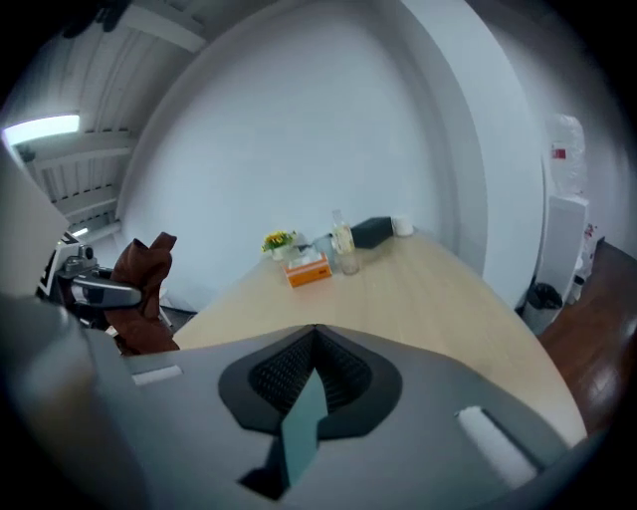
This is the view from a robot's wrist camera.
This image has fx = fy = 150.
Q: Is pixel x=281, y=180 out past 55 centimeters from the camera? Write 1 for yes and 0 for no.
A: 1
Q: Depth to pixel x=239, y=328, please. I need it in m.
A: 0.40 meters
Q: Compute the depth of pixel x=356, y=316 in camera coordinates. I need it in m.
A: 0.33 meters
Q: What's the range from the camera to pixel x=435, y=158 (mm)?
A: 645 millimeters
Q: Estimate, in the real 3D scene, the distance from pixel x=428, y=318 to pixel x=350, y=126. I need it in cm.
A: 95 centimeters
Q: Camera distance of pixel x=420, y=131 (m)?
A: 0.61 meters
